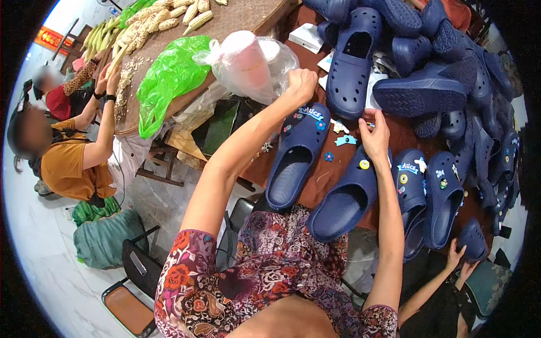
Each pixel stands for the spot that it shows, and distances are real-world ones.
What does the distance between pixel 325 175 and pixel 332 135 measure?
0.367ft

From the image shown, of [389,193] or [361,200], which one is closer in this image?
[389,193]

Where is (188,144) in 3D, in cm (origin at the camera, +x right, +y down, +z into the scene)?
(-24.7, -6.8, 49.4)

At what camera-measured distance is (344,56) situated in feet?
1.146

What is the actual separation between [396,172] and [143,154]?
1.043 meters

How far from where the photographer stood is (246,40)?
23.3cm

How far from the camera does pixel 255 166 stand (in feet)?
1.533

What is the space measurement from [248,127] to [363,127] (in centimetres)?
26.3

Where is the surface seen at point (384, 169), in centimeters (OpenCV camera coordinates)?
(24.8, 0.6, 31.1)

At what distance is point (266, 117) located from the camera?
0.324m

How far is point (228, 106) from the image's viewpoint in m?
0.529

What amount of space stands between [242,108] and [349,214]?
1.311ft

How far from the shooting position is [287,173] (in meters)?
0.430

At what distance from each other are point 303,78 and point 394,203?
0.348 metres

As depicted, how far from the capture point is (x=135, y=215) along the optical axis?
1298 millimetres

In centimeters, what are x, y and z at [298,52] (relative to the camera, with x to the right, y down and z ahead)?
(9.8, -38.0, 48.4)

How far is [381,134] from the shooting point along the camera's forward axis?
1.049ft

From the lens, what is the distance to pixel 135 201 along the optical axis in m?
1.346

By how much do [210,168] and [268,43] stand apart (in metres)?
0.334
